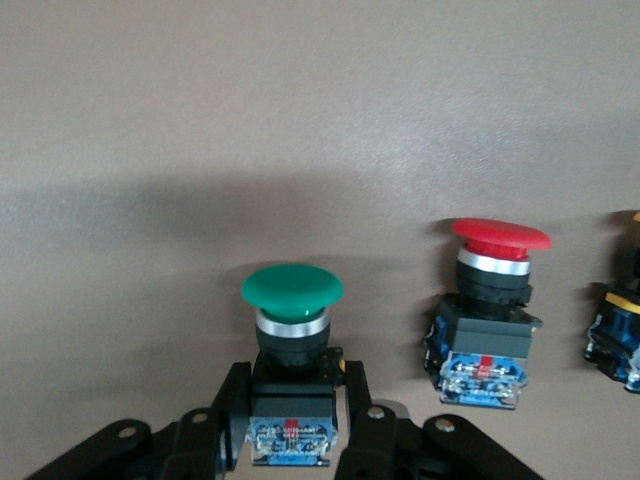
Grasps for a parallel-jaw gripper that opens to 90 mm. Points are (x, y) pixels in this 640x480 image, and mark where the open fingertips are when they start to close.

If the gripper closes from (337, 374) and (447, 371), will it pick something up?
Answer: No

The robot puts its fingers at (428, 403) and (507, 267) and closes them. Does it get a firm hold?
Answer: No

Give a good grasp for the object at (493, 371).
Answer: [[411, 299], [541, 310]]

